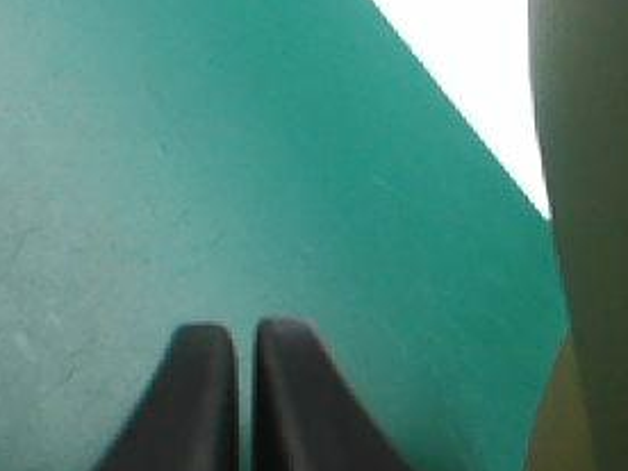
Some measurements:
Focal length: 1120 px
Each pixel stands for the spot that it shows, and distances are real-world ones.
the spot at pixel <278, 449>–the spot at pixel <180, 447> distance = 0.9 centimetres
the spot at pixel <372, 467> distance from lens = 8.9 centimetres
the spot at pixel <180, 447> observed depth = 9.2 centimetres
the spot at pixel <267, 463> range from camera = 10.4 centimetres
